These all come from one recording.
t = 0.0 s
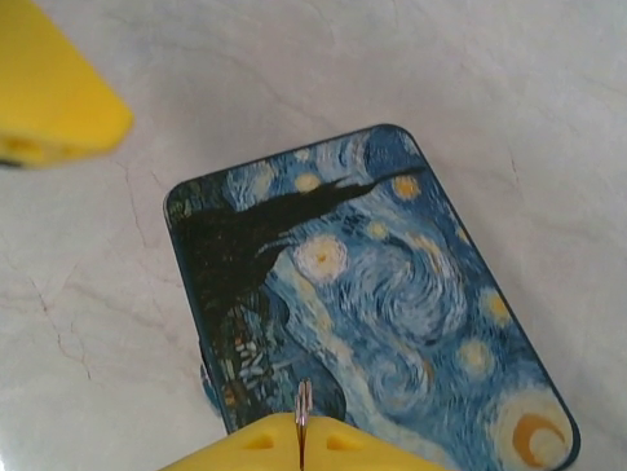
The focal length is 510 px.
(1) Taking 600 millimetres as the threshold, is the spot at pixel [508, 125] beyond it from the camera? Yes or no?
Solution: no
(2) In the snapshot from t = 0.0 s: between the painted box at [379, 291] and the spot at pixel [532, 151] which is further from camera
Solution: the spot at pixel [532, 151]
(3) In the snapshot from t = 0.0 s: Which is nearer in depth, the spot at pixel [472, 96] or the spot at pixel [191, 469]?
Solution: the spot at pixel [191, 469]
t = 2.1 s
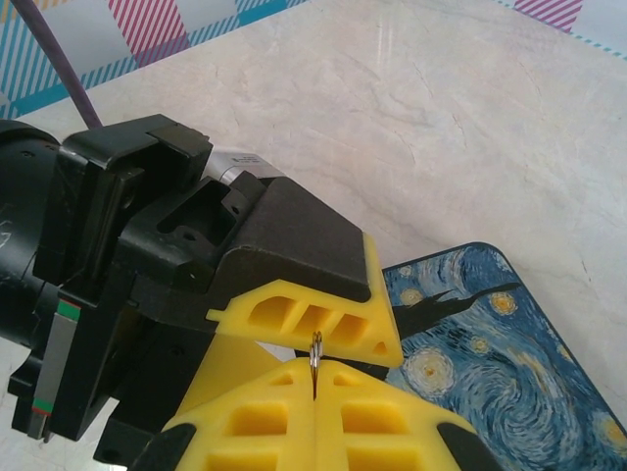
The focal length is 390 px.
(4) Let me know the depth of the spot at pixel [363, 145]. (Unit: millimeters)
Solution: 388 millimetres
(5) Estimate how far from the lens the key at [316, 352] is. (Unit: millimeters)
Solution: 92 millimetres
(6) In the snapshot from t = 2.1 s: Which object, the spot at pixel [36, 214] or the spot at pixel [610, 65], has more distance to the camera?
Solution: the spot at pixel [610, 65]
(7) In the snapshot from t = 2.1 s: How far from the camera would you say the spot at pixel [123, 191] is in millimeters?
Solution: 79 millimetres
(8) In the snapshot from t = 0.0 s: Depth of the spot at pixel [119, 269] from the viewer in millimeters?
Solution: 301 millimetres
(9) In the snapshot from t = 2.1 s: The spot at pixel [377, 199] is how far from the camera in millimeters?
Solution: 347 millimetres
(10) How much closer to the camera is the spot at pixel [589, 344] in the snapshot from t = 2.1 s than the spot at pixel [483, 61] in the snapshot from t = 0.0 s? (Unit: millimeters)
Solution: 134 millimetres
